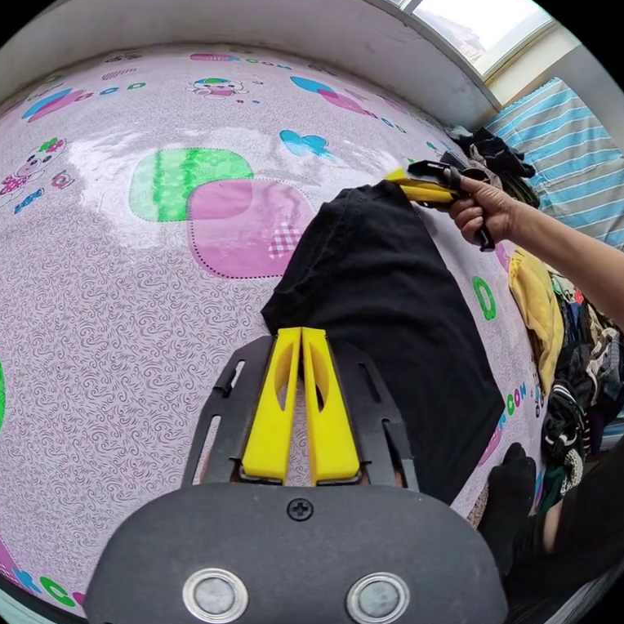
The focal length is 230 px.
1. Could you estimate how far the surface at (365, 267) is from the camera?
About 20.5 cm
2. Along the viewing direction, how far away is the surface at (163, 283)?
About 14.3 cm
3. what is distance of the surface at (125, 458) to the camera
About 9.4 cm
